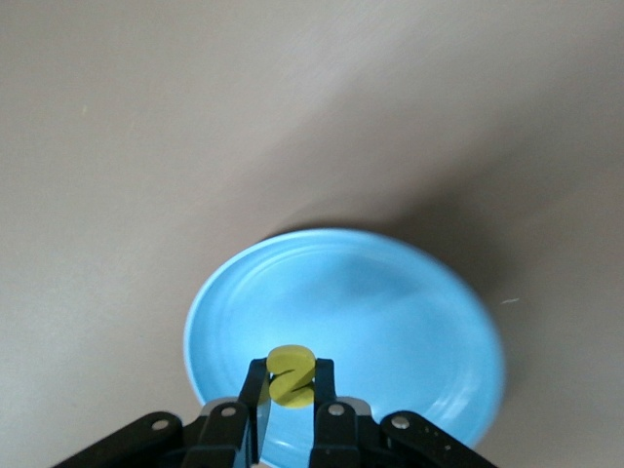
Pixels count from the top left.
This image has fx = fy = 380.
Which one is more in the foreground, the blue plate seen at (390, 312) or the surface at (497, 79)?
The surface at (497, 79)
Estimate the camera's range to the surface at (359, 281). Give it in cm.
23 centimetres
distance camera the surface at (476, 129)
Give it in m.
0.19 metres
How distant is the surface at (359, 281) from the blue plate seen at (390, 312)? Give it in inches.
1 inch
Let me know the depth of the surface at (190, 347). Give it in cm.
24 centimetres
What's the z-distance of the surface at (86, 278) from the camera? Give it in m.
0.27 metres
